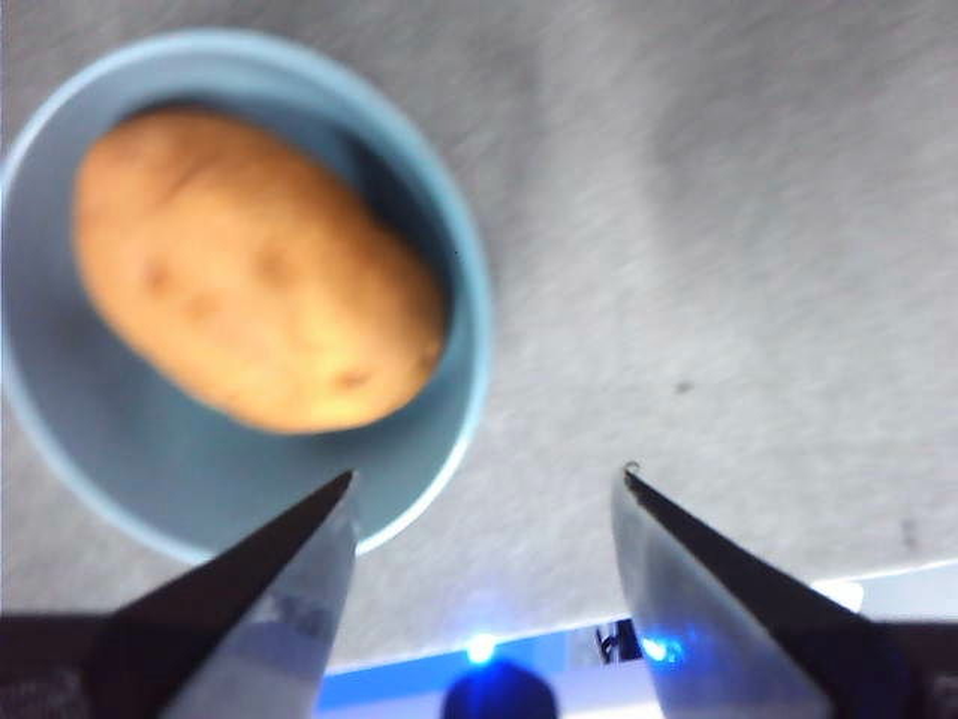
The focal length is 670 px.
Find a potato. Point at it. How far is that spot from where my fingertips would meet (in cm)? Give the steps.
Where the fingertips would meet: at (490, 487), depth ≈ 13.4 cm
Potato: at (256, 270), depth ≈ 14.6 cm
Ahead = object depth - fingertip depth = 14.6 - 13.4 = 1.2 cm
Right of the fingertips ≈ -5.0 cm
Down from the fingertips ≈ -4.5 cm
Total distance = sqrt(ahead^2 + right^2 + down^2) = sqrt(1.2^2 + (-5.0)^2 + (-4.5)^2) = 6.8 cm
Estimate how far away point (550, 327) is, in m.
0.202
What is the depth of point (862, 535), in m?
0.204
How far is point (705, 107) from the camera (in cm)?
18.0
